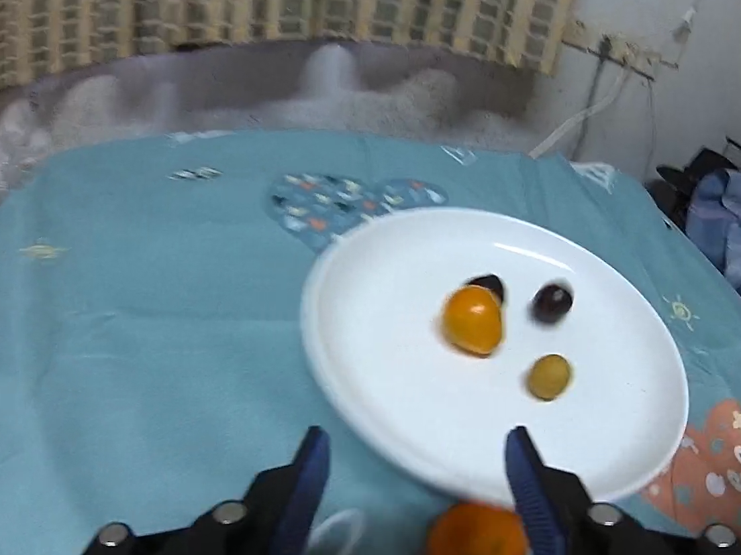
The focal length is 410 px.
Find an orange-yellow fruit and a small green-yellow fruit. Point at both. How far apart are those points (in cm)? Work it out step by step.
Orange-yellow fruit: at (472, 320), depth ≈ 24.4 cm
Small green-yellow fruit: at (549, 377), depth ≈ 23.3 cm
Difference across the image ≈ 5.6 cm
Depth difference = 24.4 - 23.3 = 1.1 cm
Straight-line distance = sqrt(difference across the image^2 + depth difference^2) = sqrt(5.6^2 + 1.1^2) = 5.7 cm
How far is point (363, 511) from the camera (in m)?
0.181
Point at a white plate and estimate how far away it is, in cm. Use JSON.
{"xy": [389, 385], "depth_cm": 23.2}
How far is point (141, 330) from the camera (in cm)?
22.6
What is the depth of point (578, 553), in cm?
6.8
